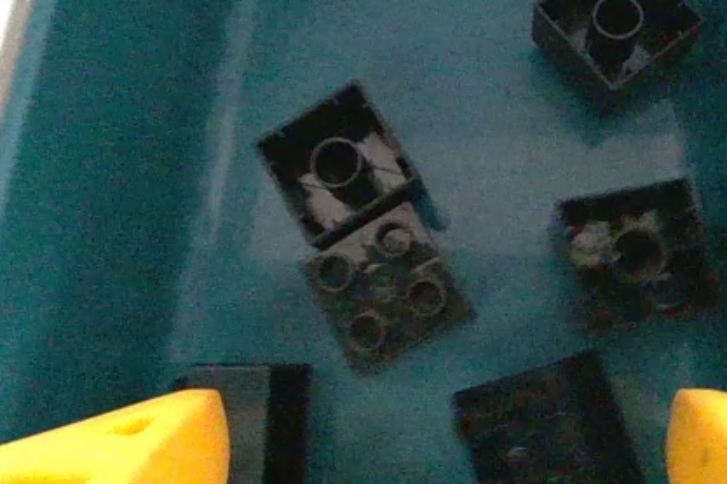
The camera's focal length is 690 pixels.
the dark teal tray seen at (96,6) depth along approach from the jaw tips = 0.090m
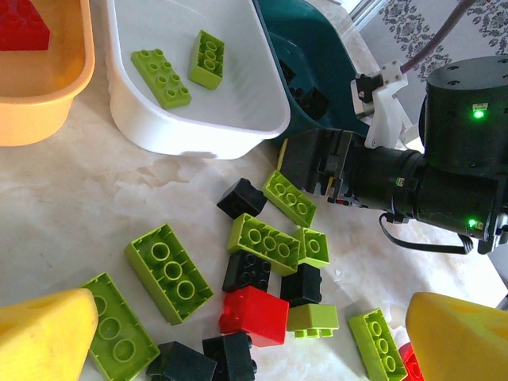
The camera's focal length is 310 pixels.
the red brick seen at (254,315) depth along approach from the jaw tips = 0.093m
